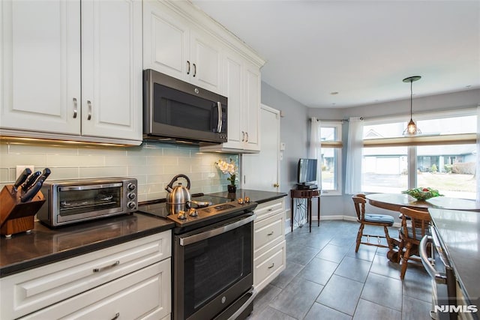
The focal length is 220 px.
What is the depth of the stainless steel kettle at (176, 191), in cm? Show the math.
Edges: (178, 174), (178, 204)
True size: about 24.4 cm
Size in the image = 204 - 174 = 30 px
Depth = focal length * true size / size in the image = 220 * 24.4 / 30 = 178.9 cm
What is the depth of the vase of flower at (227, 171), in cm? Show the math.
Edges: (219, 159), (235, 192)
True size: about 42.6 cm
Size in the image = sqrt((235 - 219)^2 + (192 - 159)^2) = 37 px
Depth = focal length * true size / size in the image = 220 * 42.6 / 37 = 253.3 cm
